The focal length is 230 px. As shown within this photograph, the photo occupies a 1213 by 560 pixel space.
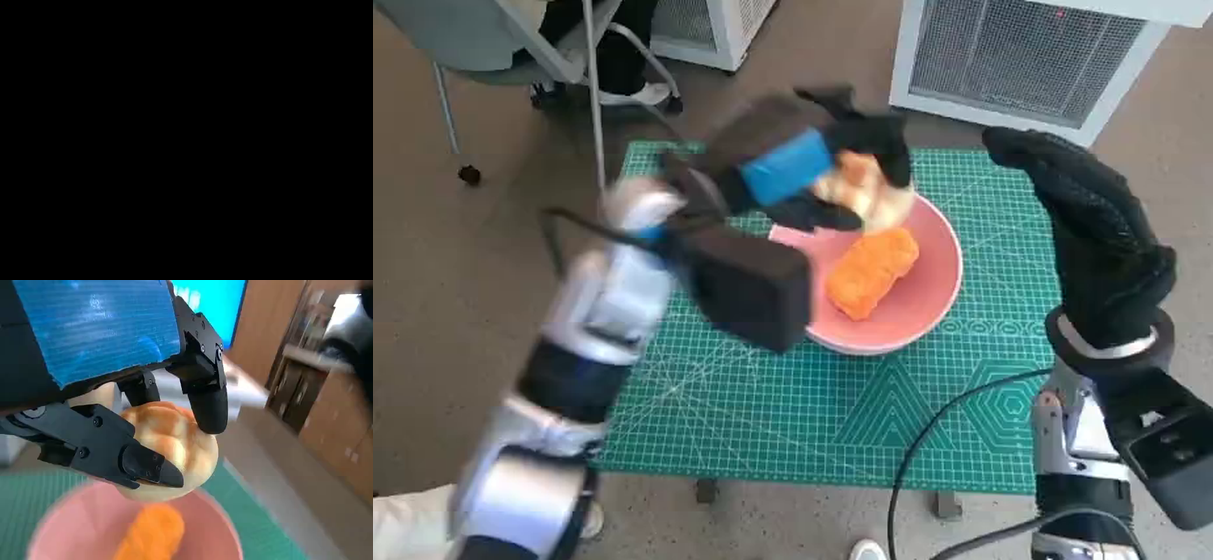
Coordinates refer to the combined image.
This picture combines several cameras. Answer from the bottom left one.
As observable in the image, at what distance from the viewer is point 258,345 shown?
2959 millimetres

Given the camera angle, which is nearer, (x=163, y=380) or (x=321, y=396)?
(x=163, y=380)

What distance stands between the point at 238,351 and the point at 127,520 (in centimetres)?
303.5

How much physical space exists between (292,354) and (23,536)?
3015 mm

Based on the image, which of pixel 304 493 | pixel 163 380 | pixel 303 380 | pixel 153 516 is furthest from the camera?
pixel 303 380

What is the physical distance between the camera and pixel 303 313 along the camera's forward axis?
270.1cm

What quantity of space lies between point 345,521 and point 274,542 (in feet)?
5.045

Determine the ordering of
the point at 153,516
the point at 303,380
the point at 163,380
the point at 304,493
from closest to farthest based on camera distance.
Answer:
the point at 153,516, the point at 163,380, the point at 304,493, the point at 303,380

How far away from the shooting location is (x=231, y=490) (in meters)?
0.449

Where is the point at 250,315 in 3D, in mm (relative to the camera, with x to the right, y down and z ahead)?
(810, -1332, 2850)

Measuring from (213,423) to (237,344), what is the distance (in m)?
3.094

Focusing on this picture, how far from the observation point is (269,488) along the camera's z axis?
164.4 centimetres

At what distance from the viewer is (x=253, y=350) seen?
299.3 centimetres

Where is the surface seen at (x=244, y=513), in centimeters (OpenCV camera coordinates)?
(10.3, 16.2, 39.9)

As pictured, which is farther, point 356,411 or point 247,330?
point 247,330

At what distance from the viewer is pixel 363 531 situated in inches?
57.17

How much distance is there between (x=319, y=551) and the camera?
1.255 meters

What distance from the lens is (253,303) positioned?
279.6 cm

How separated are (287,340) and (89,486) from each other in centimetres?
312.9

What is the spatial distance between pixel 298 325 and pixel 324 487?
1.961m

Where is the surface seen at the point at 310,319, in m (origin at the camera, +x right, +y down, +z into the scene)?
(1.432, -1.167, 2.601)

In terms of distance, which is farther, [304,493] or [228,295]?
[304,493]

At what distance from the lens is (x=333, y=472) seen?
1972 mm
